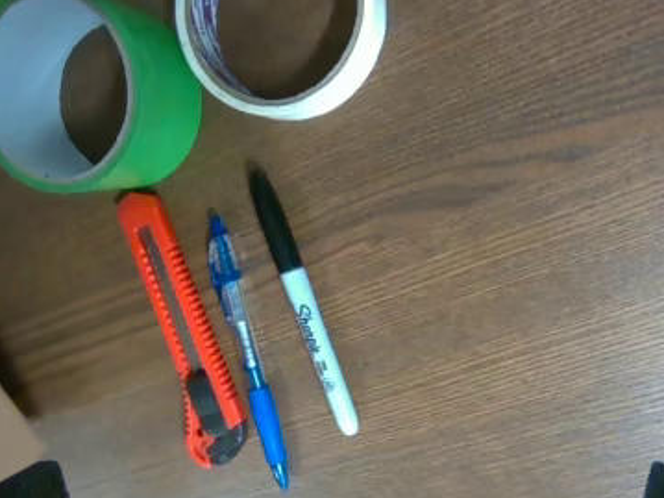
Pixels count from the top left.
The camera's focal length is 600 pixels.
Suppose the robot wants the roll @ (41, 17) to leave its view as fast as possible. Should it rotate the camera right or left?
Right.

Someone directly behind the camera, looking where it looks, wants to face the roll. Should they turn left or right?
Left.

